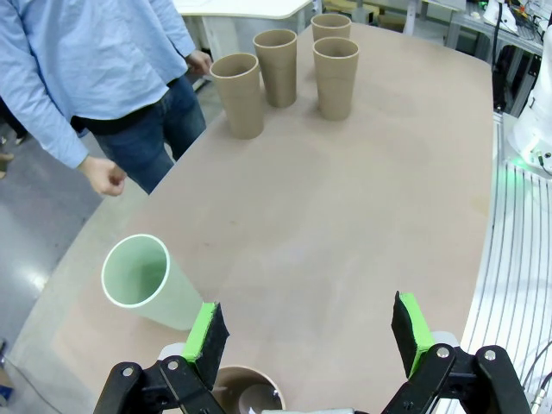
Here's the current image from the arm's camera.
Point column 417, row 386: more than 100 mm from the lens or not? no
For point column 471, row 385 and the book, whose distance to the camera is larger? I don't see the book anywhere in the frame.
Pick the nearer of point column 150, row 255 and point column 384, row 169. point column 150, row 255
Does this frame include the mint cup? yes
